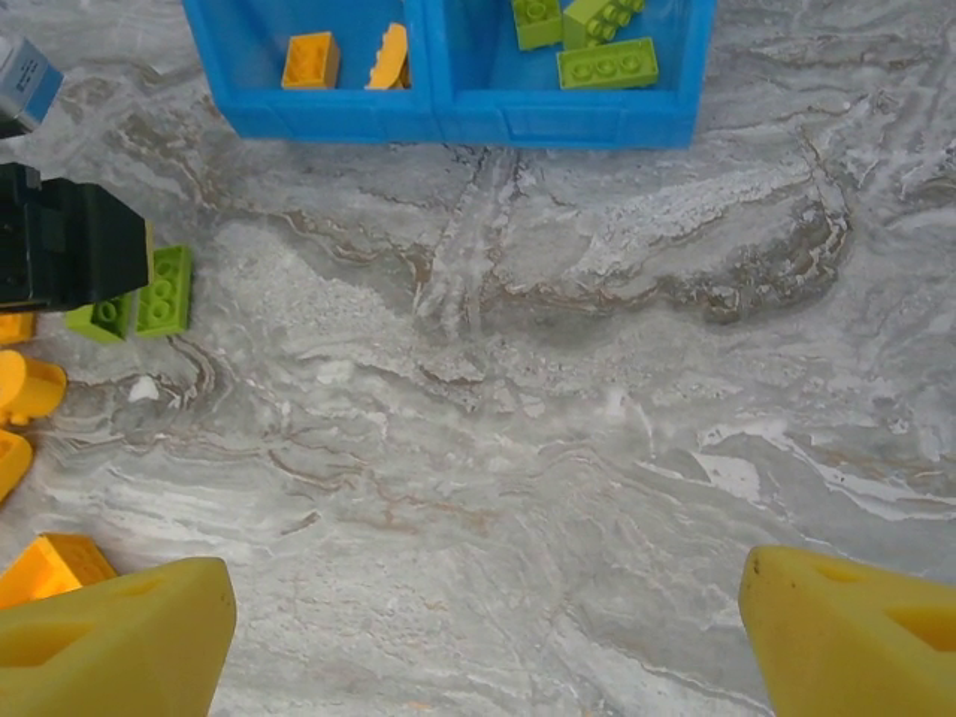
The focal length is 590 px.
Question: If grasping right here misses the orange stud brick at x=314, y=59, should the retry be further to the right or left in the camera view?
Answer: left

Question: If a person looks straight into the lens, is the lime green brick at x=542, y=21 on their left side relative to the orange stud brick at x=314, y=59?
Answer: yes

